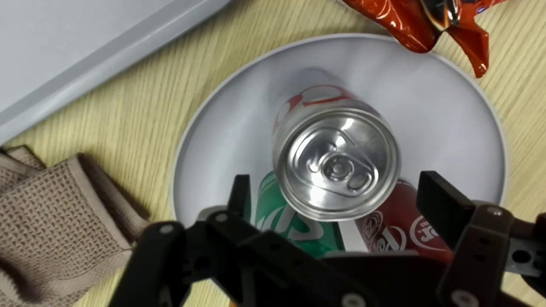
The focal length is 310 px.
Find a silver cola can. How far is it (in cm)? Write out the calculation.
Position in the image: (336, 152)
Opposite edges: (273, 145), (397, 143)
Span in the image = sqrt((397 - 273)^2 + (145 - 143)^2) = 124 px
Physical span: about 5.3 cm
Distance from the camera = focal length * physical span / span in the image = 310 * 5.3 / 124 = 13.2 cm
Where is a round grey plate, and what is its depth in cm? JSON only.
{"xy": [427, 98], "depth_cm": 22.6}
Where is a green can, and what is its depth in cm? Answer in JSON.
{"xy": [315, 236], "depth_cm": 16.6}
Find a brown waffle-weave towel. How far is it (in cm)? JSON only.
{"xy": [73, 225], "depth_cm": 23.2}
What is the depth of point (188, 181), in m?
0.245
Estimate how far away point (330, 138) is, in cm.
13.1
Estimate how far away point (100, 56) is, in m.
0.207
